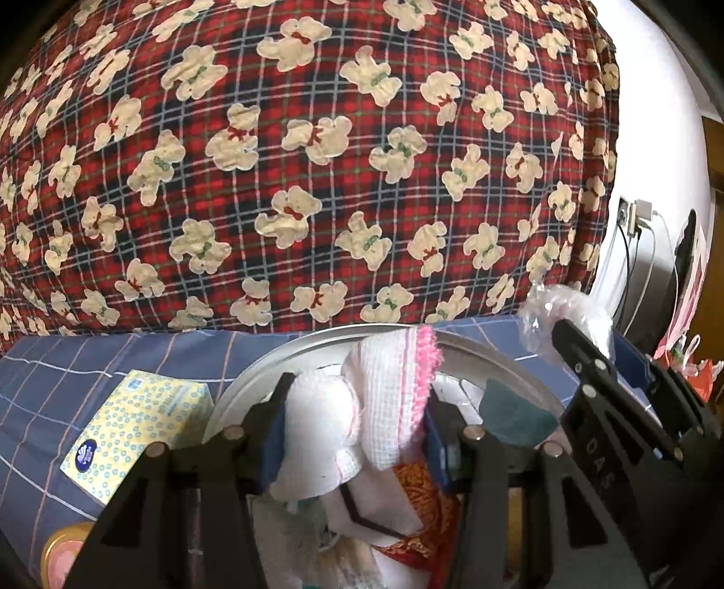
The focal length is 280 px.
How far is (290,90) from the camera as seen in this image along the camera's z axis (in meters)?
0.217

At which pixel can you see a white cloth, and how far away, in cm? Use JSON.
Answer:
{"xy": [362, 408], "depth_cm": 9.9}

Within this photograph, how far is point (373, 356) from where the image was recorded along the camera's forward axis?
10.6 cm

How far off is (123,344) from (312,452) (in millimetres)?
375

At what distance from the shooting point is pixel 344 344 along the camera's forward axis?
0.274m

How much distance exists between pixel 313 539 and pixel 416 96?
0.415m

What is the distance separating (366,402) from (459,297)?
0.358 metres

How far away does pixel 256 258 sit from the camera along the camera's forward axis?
309 millimetres

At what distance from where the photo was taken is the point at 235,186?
258 mm

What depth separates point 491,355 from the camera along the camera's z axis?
243mm

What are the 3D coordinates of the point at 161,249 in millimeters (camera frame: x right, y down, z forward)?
(-229, -71, 265)

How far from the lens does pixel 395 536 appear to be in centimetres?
11.0

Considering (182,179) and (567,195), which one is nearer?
(182,179)

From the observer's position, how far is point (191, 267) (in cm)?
29.0

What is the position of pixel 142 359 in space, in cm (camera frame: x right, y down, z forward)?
(-27.0, 6.3, 27.4)

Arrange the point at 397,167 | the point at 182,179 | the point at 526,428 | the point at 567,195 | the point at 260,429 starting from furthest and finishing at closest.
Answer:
the point at 567,195 → the point at 397,167 → the point at 182,179 → the point at 526,428 → the point at 260,429

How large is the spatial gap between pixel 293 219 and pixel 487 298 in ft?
1.072

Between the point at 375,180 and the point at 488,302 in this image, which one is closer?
the point at 375,180
